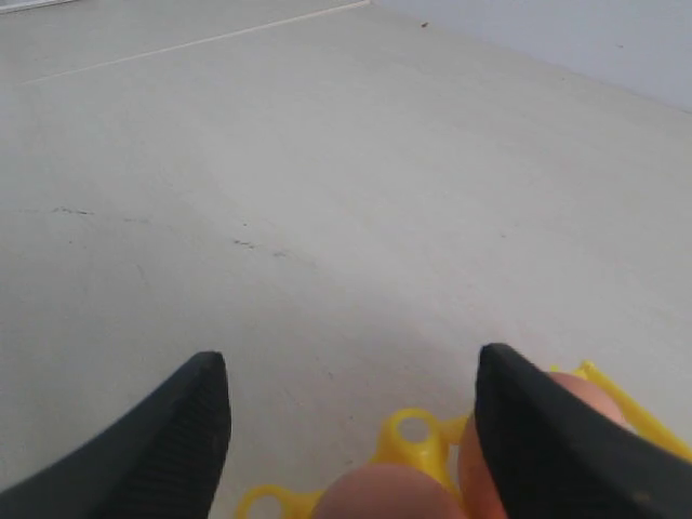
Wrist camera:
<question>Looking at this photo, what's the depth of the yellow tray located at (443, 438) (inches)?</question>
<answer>6.4 in</answer>
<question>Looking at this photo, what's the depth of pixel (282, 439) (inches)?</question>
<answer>8.5 in</answer>
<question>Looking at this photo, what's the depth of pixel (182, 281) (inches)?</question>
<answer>11.5 in</answer>
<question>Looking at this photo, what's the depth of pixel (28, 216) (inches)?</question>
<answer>13.7 in</answer>
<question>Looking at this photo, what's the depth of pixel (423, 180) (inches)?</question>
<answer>14.3 in</answer>
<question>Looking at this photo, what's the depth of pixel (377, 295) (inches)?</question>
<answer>10.9 in</answer>
